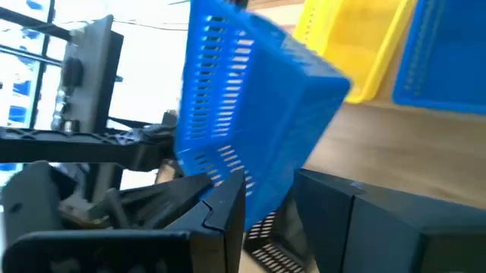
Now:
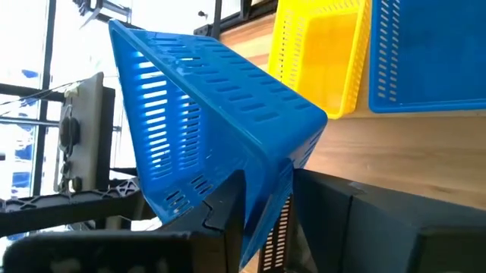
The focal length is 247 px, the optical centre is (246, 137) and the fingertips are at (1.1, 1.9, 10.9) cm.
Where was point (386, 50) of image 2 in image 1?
[423, 40]
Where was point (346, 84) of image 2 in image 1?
[374, 68]
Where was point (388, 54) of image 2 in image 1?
[423, 46]
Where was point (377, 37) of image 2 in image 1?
[418, 23]
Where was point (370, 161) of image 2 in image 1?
[376, 152]
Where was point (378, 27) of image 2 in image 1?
[421, 12]
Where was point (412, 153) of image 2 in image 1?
[417, 150]
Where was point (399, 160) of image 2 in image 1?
[403, 155]
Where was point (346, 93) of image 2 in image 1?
[372, 78]
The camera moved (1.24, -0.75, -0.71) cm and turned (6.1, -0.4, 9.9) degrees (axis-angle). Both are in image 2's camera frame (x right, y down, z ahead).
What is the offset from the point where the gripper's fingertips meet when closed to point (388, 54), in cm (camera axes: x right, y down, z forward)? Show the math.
Same point in image 1: (423, 46)
Lens distortion: small
With the camera's turn undone = (423, 46) rotated by (-6.1, 0.4, -9.9) degrees = (403, 47)
Shift in x = 403 − 388 = 15 px
Pixels from centre = 403 − 246 = 157 px
Depth = (focal length × move right − pixels from centre × move ahead) ÷ shift = (247 × 1.24 − 157 × (-0.71)) ÷ 15 = (306.28 − (-111.47)) ÷ 15 = 417.75 ÷ 15 = 27.9 cm
Right of the camera ≈ 16.3 cm
Down from the camera ≈ -9.4 cm
Offset = (right, down, depth) − fingertips = (16.3, -9.4, 27.9) − (1.1, 1.9, 10.9) = (15.2, -11.3, 17.0) cm
Between the fingers? no
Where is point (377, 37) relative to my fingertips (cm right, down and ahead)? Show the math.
Same point in image 1: (418, 23)
Lens distortion: small
With the camera's turn undone = (418, 23) rotated by (-6.1, 0.4, -9.9) degrees = (393, 27)
Shift in x = 393 − 377 = 16 px
Pixels from centre = 393 − 246 = 147 px
Depth = (focal length × move right − pixels from centre × move ahead) ÷ shift = (247 × 1.24 − 147 × (-0.71)) ÷ 16 = (306.28 − (-104.37)) ÷ 16 = 410.65 ÷ 16 = 25.7 cm
Right of the camera ≈ 13.9 cm
Down from the camera ≈ -10.5 cm
Offset = (right, down, depth) − fingertips = (13.9, -10.5, 25.7) − (1.1, 1.9, 10.9) = (12.8, -12.4, 14.8) cm
Between the fingers? no
